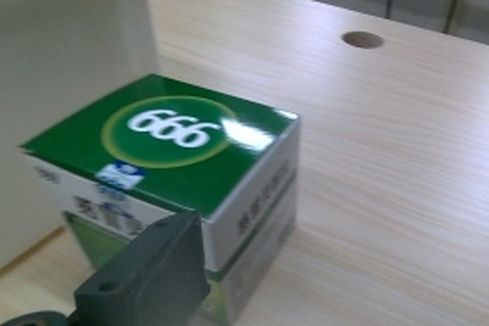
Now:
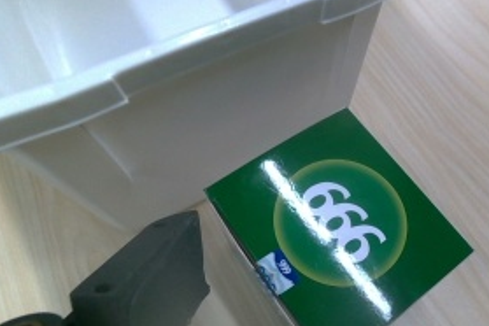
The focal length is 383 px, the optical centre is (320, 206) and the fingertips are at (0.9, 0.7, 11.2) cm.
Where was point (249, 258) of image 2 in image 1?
[84, 175]
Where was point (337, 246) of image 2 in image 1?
[176, 142]
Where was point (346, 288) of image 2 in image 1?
[199, 162]
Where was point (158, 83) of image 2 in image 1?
out of view
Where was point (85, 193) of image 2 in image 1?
out of view
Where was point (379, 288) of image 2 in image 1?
[232, 152]
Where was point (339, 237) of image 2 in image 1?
[175, 136]
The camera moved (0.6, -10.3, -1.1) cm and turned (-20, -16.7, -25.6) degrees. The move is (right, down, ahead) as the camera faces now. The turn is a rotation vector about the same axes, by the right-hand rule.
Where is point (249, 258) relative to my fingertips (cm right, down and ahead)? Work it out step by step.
Match in image 1: (84, 175)
Lens distortion: small
With the camera's turn undone = (84, 175) rotated by (20, 16.7, 25.6) degrees = (260, -33)
Disparity in y = -33 − 258 = -291 px
Pixels from centre = -33 − 206 = -239 px
Depth = (focal length × move down − pixels from centre × move ahead) / disparity = (383 × (-10.3) − (-239) × (-1.1)) / (-291) = (-3944.9 − 262.9) / (-291) = -4207.8 / (-291) = 14.5 cm
Right of the camera = (x − centre x) × depth / focal length = (249 − 320) × 14.5 / 383 = -2.7 cm
Down from the camera = (y − centre y) × depth / focal length = (258 − 206) × 14.5 / 383 = 2.0 cm
Offset = (right, down, depth) − fingertips = (-2.7, 2.0, 14.5) − (0.9, 0.7, 11.2) = (-3.6, 1.3, 3.3) cm
Between the fingers? no
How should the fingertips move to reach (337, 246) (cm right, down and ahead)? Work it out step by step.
Match in image 1: (176, 142)
Lens distortion: small
With the camera's turn undone = (176, 142) rotated by (20, 16.7, 25.6) degrees = (356, -38)
Disparity in y = -38 − 246 = -284 px
Pixels from centre = -38 − 206 = -244 px
Depth = (focal length × move down − pixels from centre × move ahead) / disparity = (383 × (-10.3) − (-244) × (-1.1)) / (-284) = (-3944.9 − 268.4) / (-284) = -4213.3 / (-284) = 14.8 cm
Right of the camera = (x − centre x) × depth / focal length = (337 − 320) × 14.8 / 383 = 0.7 cm
Down from the camera = (y − centre y) × depth / focal length = (246 − 206) × 14.8 / 383 = 1.5 cm
Offset = (right, down, depth) − fingertips = (0.7, 1.5, 14.8) − (0.9, 0.7, 11.2) = (-0.2, 0.8, 3.6) cm
Between the fingers? no
